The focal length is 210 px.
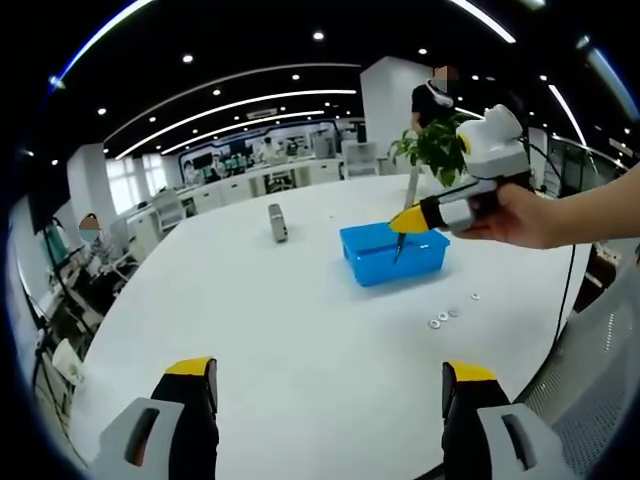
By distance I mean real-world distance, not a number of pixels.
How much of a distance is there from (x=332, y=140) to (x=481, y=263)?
3.391 meters

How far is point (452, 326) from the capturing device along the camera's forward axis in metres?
0.230

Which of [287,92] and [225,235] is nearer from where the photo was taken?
[225,235]

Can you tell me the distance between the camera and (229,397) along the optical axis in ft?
0.578

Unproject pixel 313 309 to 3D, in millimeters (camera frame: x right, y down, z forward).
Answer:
(-25, 70, 292)

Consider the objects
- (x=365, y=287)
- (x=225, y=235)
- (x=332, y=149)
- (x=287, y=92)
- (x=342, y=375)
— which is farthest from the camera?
(x=287, y=92)

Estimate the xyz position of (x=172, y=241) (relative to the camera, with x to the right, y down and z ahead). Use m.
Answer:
(-0.618, -0.073, 0.649)

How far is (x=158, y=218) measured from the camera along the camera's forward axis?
6.874 ft

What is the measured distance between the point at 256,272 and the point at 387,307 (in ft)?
0.829

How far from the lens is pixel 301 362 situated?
218 mm

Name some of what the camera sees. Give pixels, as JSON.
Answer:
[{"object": "container", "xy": [393, 252]}]

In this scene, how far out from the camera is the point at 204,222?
0.778 m

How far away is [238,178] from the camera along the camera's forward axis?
2.311 meters

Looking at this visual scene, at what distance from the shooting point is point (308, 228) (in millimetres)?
550

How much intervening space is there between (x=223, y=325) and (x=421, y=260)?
322 millimetres

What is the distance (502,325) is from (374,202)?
1.875 feet

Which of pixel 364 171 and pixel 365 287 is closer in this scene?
pixel 365 287

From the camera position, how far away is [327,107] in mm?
4499
